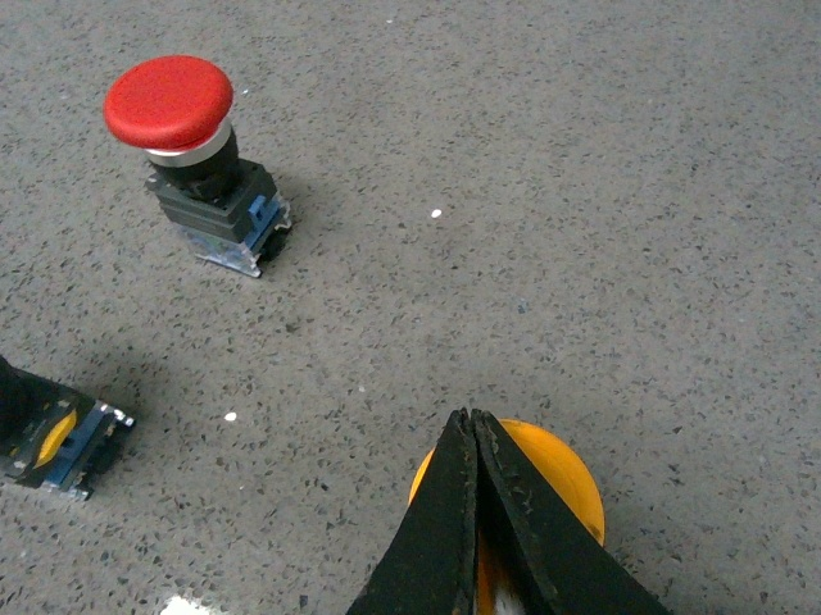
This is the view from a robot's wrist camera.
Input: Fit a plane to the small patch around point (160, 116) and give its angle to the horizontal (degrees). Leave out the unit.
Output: 4
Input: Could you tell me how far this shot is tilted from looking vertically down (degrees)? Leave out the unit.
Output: 28
